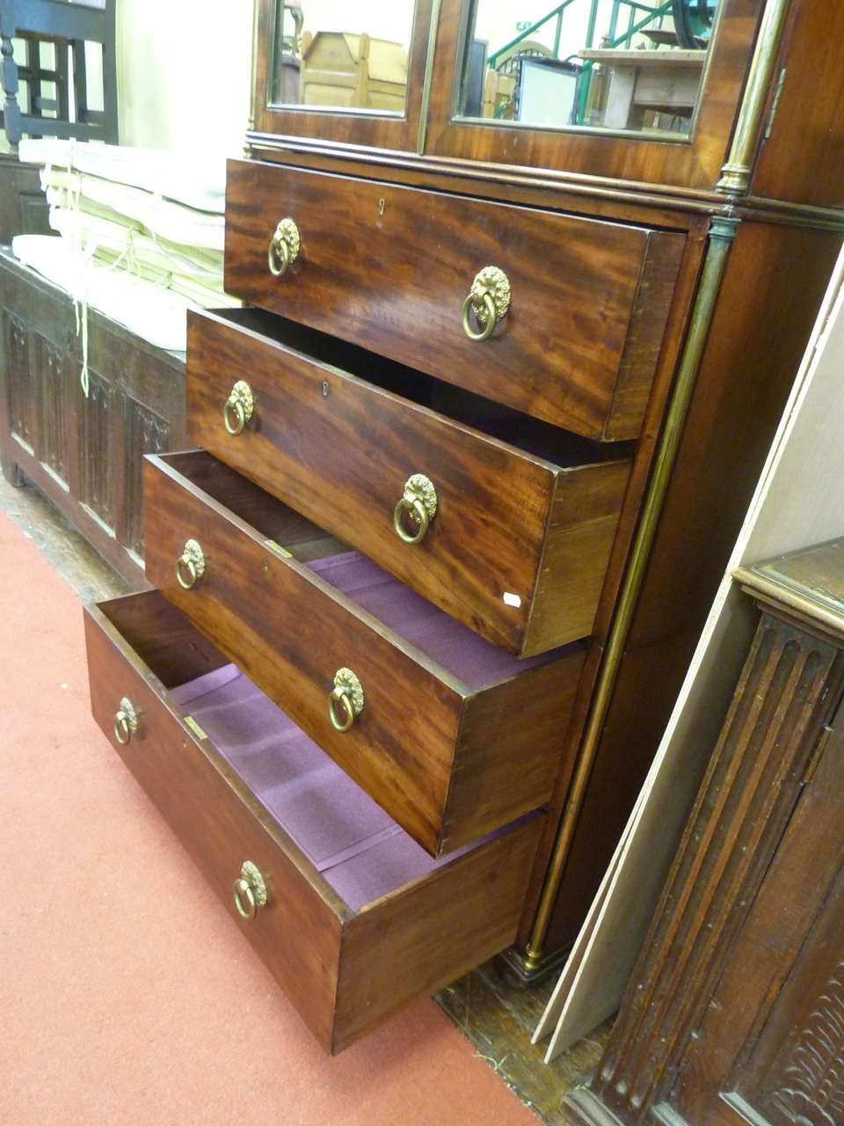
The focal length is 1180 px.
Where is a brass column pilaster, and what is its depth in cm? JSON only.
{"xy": [631, 572], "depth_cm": 142.9}
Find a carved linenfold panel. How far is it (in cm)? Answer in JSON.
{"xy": [98, 449], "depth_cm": 255.7}
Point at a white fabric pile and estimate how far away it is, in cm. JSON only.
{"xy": [132, 233], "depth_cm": 240.2}
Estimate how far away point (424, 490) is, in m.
1.447
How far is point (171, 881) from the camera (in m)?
1.903
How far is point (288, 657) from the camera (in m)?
1.647
